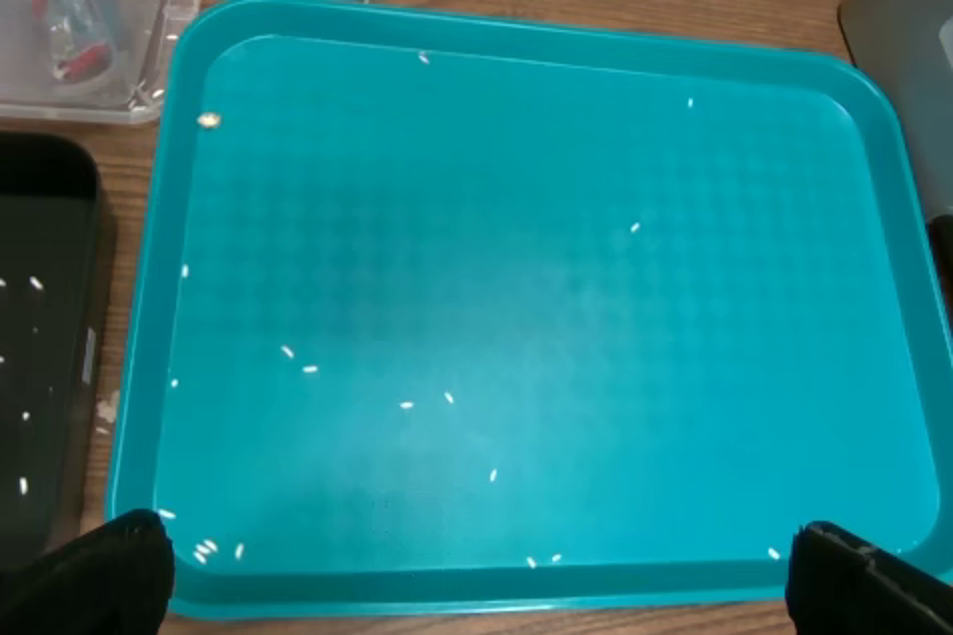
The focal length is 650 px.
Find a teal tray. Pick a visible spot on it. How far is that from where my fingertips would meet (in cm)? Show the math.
Where the fingertips would meet: pixel (475, 549), depth ~ 9.5 cm
Teal tray: pixel (567, 229), depth ~ 34.5 cm
Forward = object depth - fingertip depth = 34.5 - 9.5 = 25.0 cm
Right of the fingertips ~ 4.6 cm
Down from the fingertips ~ -8.1 cm
Straight-line distance = sqrt(forward**2 + right**2 + down**2) = sqrt(25.0**2 + 4.6**2 + (-8.1)**2) = 26.7 cm
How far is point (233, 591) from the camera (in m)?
0.26
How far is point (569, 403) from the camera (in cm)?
31.7
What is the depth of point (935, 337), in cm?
35.1
